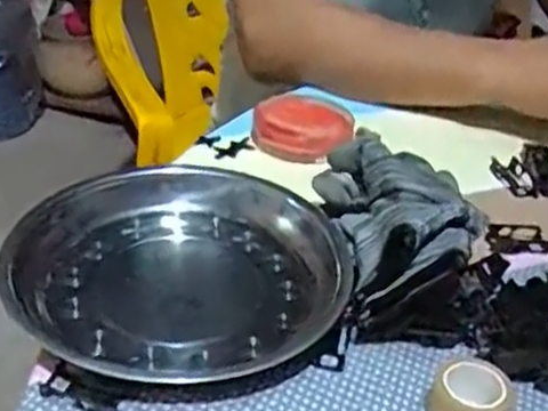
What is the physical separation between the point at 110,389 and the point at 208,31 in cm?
122.7

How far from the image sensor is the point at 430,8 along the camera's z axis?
0.976 m

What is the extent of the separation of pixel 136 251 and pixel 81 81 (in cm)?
207.8

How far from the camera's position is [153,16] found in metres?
1.463

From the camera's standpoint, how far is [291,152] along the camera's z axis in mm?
596

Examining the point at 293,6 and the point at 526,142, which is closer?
the point at 526,142

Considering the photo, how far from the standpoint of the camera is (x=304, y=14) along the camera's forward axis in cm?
73.7

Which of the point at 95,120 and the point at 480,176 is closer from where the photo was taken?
the point at 480,176

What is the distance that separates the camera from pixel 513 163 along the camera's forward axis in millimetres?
598

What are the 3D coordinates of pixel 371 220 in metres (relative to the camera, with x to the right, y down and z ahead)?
(0.057, 0.009, 0.449)

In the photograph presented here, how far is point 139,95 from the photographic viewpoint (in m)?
1.154

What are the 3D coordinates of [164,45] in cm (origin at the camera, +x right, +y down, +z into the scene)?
(-21.4, -31.5, 151.1)

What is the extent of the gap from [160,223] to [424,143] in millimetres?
230

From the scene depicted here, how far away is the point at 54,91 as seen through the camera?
2.443 m

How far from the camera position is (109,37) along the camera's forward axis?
131.8 cm

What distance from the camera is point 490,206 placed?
1.822 ft

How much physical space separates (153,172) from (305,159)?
0.473 feet

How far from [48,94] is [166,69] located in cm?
104.2

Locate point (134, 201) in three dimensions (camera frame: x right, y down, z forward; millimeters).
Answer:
(-88, -3, 484)

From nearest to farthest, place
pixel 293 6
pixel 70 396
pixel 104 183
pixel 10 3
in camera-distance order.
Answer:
pixel 70 396 < pixel 104 183 < pixel 293 6 < pixel 10 3

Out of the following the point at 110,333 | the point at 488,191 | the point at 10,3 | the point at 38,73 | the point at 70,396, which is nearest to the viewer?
the point at 70,396

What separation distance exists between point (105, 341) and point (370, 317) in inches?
5.38
